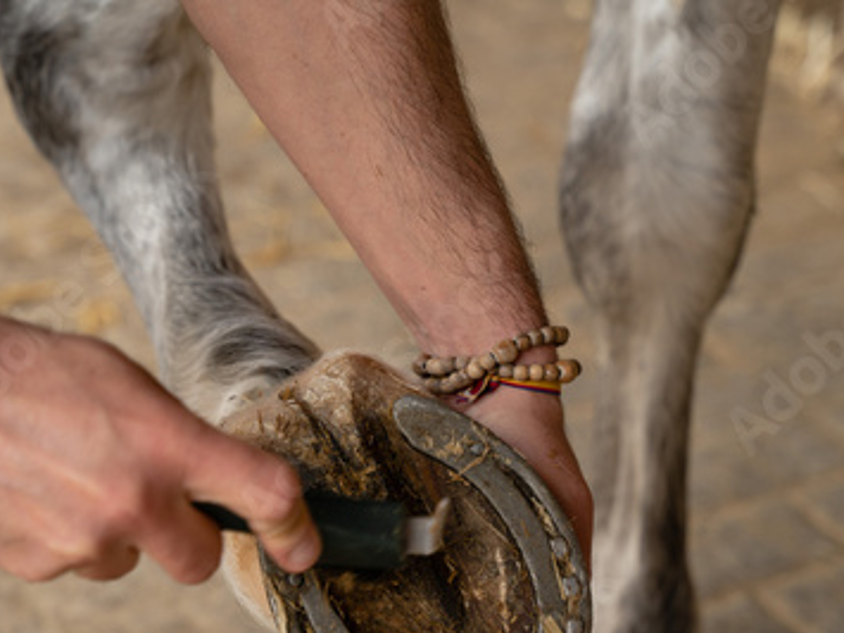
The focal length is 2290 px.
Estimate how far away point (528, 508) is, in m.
0.897
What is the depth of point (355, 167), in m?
0.938
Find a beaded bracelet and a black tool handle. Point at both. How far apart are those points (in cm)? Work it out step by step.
Beaded bracelet: at (500, 367), depth ≈ 93.8 cm
Black tool handle: at (341, 529), depth ≈ 83.9 cm
Offset in the image plane ≈ 8.7 cm
Depth offset = 93.8 - 83.9 = 9.9 cm
Total distance = √(offset in the image plane² + depth offset²) = √(8.7² + 9.9²) = 13.2 cm
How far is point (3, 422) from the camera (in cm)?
76.8
